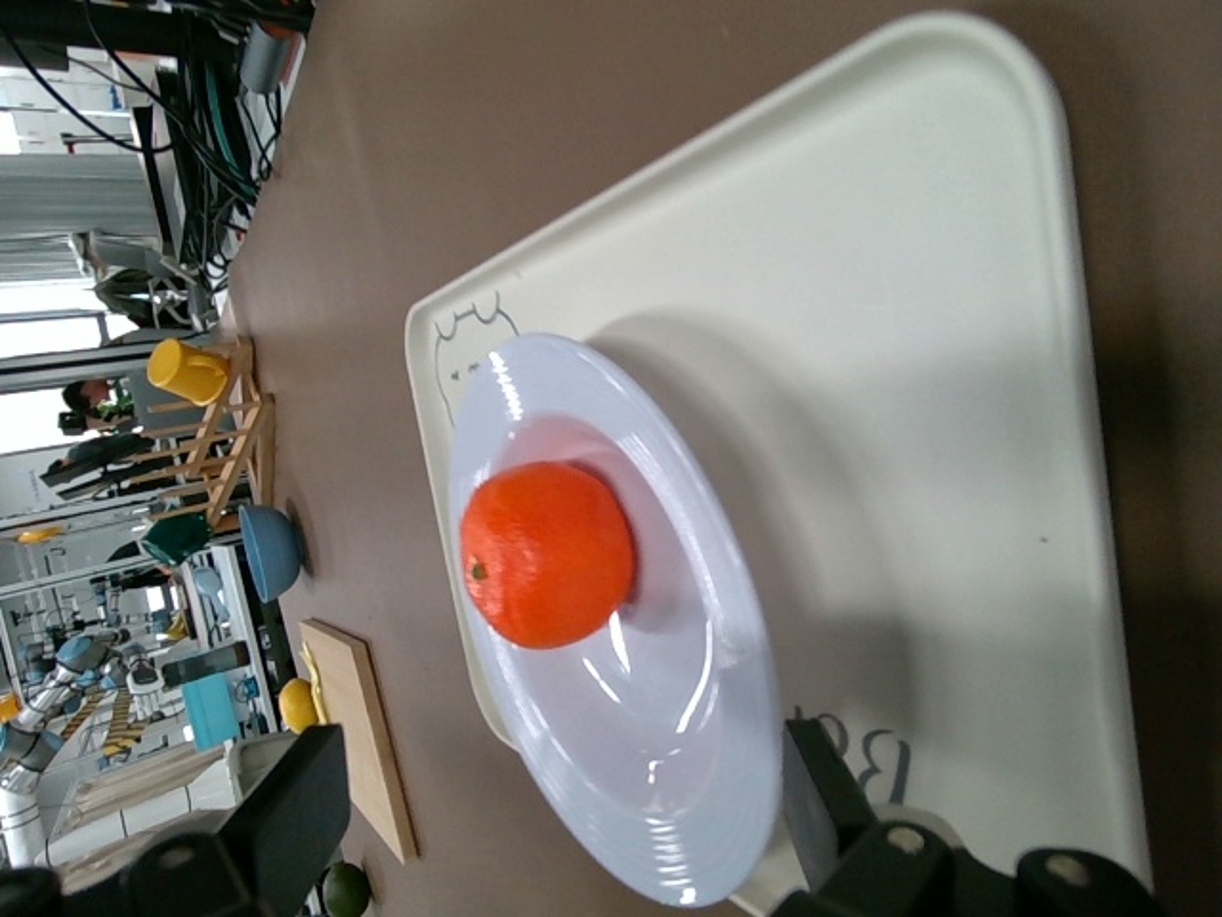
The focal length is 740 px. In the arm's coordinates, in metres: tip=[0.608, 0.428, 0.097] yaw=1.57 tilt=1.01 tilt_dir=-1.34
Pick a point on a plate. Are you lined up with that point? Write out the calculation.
Plate: pixel (642, 725)
Spot straight below the gripper: (858, 606)
Error right in the picture ≈ -0.097 m
Error up in the picture ≈ -0.099 m
Picture right, in the arm's axes = (cos(yaw), sin(yaw)) = (cos(1.57), sin(1.57)) = (0.001, 1.000)
Picture up, in the arm's axes = (-sin(yaw), cos(yaw)) = (-1.000, 0.001)
Move = error right * picture right + error up * picture up = -0.097 * (0.001, 1.000) + (-0.099) * (-1.000, 0.001) = (0.099, -0.097) m
Goal = tip + move = (0.608, 0.428) + (0.099, -0.097) = (0.707, 0.331) m
Distance to move = sqrt(0.099^2 + (-0.097)^2) = 0.139 m
Lined up (within 0.02 m)? 0.139 >= 0.02, so no
